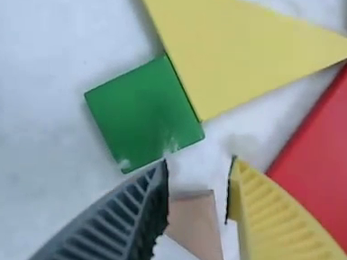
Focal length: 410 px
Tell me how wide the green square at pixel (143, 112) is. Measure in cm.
3.6cm.
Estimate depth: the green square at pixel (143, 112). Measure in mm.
157mm.
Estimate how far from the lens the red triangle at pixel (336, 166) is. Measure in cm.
15.6cm.
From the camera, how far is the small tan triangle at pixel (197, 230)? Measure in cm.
16.6cm.
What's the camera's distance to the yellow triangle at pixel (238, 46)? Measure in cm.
15.5cm.
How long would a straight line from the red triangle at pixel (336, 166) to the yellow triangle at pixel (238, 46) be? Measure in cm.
6.0cm.
